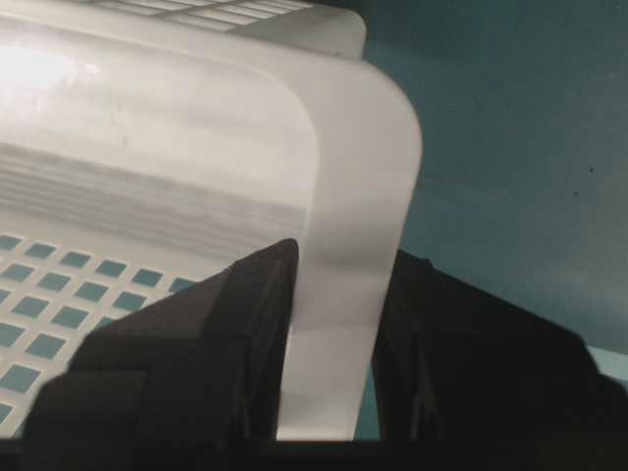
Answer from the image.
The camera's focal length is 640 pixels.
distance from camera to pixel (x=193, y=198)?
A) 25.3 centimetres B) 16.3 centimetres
A
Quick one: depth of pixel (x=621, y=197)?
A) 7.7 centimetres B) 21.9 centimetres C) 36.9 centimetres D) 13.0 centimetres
B
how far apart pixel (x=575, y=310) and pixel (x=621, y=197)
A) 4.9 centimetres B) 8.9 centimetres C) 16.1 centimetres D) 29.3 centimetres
A
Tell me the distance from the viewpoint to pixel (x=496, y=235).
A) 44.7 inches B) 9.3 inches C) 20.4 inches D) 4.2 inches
B
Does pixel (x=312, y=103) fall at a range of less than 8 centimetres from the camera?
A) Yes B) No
B
